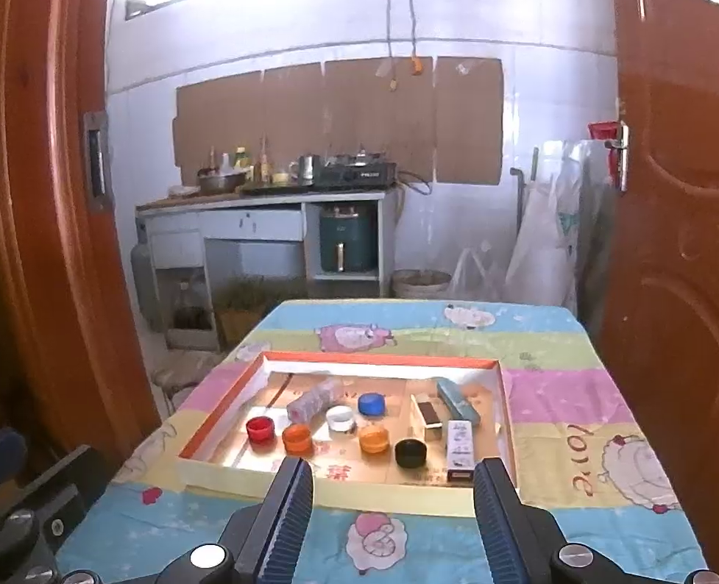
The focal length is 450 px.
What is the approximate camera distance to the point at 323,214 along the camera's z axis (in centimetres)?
198.2

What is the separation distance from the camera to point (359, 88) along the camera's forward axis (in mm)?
2163

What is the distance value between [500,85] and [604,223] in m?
0.911

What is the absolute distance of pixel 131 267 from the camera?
8.816 feet

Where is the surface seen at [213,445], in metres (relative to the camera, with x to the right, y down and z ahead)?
(-0.151, 0.152, 0.430)

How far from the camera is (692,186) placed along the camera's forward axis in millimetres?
667

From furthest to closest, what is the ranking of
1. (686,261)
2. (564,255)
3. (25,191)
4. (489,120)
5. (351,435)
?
(489,120), (564,255), (686,261), (351,435), (25,191)

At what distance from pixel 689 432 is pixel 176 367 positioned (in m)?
1.465

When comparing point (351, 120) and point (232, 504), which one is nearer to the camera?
point (232, 504)

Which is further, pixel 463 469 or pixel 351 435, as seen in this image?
pixel 351 435

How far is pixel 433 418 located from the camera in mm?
430

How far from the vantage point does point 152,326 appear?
8.036 ft

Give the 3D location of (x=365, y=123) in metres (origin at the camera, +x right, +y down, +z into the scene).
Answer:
(0.018, -0.859, 2.211)

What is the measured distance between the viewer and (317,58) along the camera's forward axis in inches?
84.87

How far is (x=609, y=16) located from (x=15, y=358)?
8.623 feet

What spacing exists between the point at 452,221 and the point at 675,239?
4.944 feet

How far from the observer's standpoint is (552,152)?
2069mm
